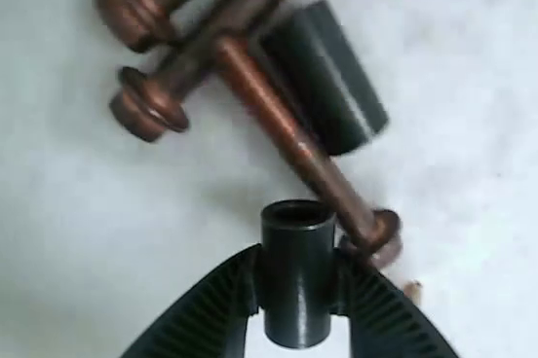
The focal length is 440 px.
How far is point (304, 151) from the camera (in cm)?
11.3
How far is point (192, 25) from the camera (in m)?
0.110
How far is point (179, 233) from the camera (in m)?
0.135
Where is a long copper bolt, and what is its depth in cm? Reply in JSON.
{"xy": [301, 154], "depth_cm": 11.3}
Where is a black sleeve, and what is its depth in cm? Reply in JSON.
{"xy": [297, 271], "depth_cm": 11.5}
